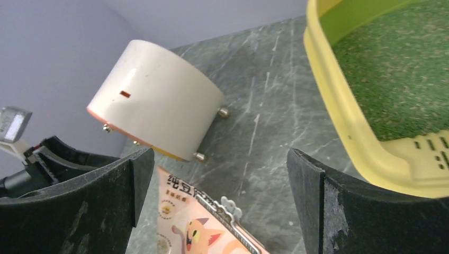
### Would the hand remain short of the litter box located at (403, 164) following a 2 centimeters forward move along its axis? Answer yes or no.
yes

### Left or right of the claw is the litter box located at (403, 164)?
right

